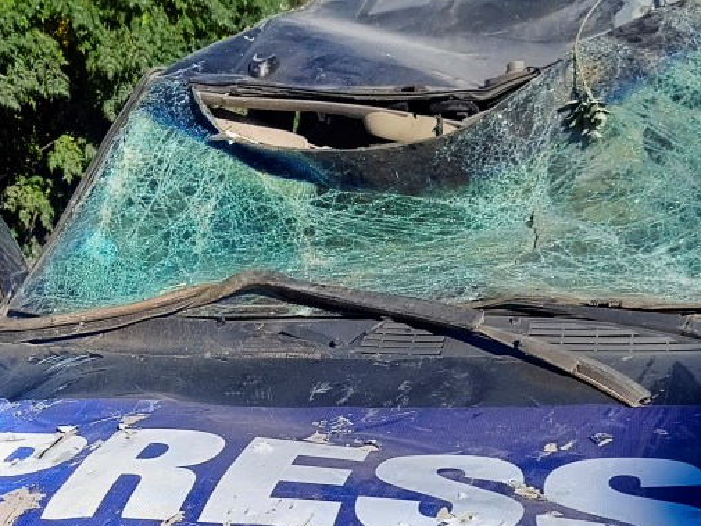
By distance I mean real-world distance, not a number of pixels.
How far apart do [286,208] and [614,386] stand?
0.99 m

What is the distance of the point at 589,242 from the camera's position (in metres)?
2.75

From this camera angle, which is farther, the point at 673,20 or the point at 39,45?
the point at 39,45

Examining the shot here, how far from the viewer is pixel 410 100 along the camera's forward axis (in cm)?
304

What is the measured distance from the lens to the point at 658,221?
2.76m

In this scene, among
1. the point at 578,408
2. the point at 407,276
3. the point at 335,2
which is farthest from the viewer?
the point at 335,2

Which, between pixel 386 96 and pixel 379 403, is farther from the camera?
pixel 386 96

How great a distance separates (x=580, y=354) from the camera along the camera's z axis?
2485mm

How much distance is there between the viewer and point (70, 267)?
310cm

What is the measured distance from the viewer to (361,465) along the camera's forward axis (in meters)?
2.15

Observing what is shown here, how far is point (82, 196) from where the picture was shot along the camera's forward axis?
3.30m

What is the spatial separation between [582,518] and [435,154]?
1.17 m

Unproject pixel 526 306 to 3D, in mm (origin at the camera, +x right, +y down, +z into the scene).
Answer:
(369, 90, 2629)

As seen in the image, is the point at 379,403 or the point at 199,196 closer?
the point at 379,403

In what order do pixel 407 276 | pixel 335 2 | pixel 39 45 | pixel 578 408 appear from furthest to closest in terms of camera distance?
pixel 39 45 > pixel 335 2 > pixel 407 276 > pixel 578 408

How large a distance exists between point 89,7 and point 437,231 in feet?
19.6

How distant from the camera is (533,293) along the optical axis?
2644 mm

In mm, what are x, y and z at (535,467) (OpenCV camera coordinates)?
(307, 339, 2088)

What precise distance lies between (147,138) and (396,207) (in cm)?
79

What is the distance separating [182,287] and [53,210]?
5.56 m

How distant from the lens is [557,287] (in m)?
2.67

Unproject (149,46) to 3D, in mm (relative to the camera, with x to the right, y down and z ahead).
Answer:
(-1309, -1409, 8206)

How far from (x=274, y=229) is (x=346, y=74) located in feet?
1.66
